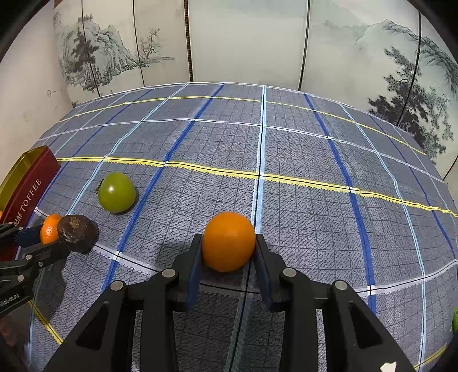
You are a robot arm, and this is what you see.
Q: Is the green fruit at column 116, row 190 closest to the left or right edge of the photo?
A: left
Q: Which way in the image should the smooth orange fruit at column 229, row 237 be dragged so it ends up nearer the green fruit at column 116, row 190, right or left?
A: left
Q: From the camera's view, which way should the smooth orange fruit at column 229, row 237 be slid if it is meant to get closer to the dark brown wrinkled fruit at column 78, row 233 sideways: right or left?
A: left
